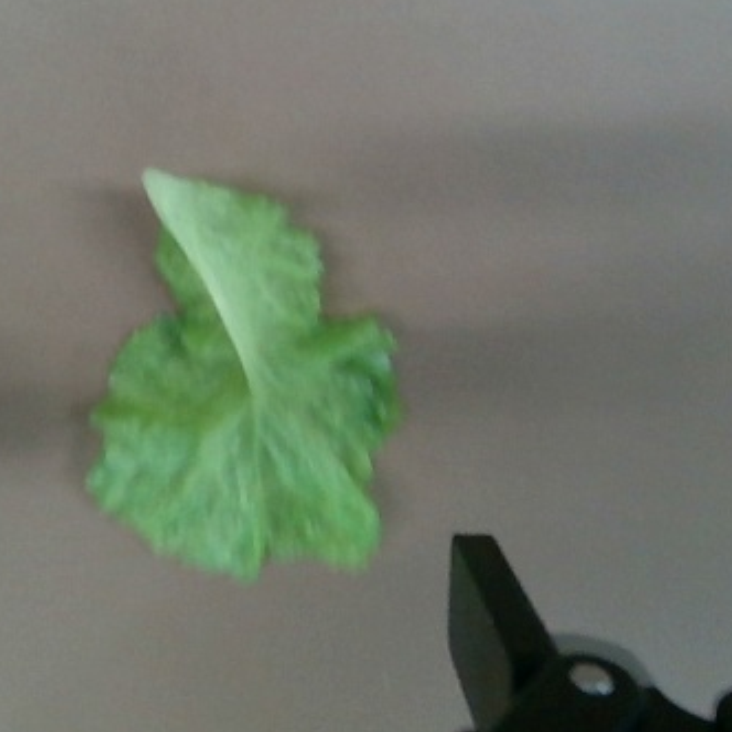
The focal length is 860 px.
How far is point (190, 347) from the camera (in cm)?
30.9
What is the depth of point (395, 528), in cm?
34.5
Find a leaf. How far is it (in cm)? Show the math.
Location: (248, 415)
Edge pixels: (115, 356), (397, 418)
Span in the image = √((397 - 115)² + (418 - 356)²) = 289 px
True span ≈ 10.9 cm
Distance = focal length · true span / span in the image = 860 · 10.9 / 289 = 32.4 cm
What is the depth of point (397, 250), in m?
0.315
